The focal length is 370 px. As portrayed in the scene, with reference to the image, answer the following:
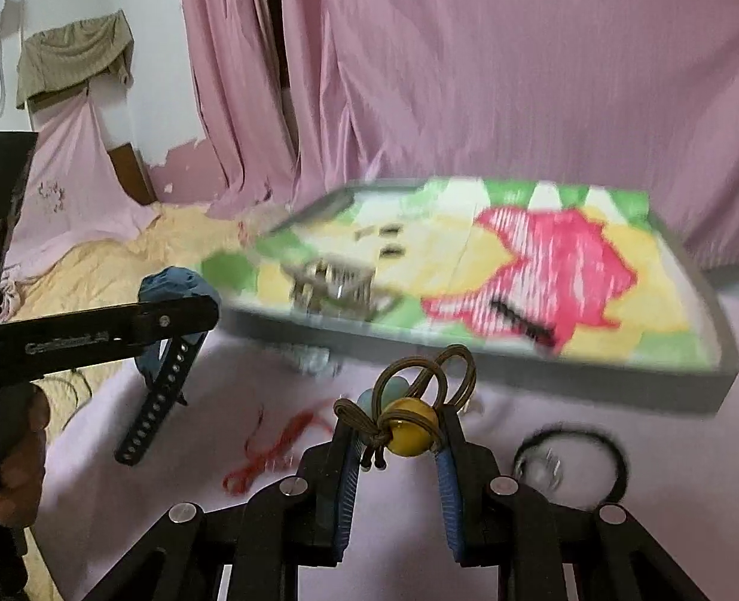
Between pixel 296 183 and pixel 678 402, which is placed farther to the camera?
pixel 296 183

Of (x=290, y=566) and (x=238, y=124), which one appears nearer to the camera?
(x=290, y=566)

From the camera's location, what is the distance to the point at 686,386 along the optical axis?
124 millimetres

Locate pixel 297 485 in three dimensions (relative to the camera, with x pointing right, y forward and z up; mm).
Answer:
(-17, 75, -42)

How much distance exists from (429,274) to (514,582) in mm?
249

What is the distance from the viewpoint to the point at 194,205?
1892 mm

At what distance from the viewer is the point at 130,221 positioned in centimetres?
183.9

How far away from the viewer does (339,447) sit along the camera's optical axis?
0.303ft

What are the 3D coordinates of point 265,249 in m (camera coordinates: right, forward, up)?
(-0.093, 0.317, 0.046)

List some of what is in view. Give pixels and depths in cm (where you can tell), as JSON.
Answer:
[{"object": "silver metal watch band", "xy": [336, 287]}, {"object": "tray", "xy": [707, 392]}, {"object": "long dark hairpin", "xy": [527, 326], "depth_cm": 20.8}, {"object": "black hair tie", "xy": [570, 458]}]

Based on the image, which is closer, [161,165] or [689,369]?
[689,369]

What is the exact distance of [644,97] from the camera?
0.614 m

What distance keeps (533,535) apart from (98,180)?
100.40 inches

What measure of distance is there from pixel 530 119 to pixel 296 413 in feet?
3.000

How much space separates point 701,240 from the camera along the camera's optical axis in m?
0.669

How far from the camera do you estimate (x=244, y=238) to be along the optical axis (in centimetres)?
124.2

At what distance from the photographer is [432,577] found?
10.8 centimetres

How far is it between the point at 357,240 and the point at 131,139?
2534 millimetres
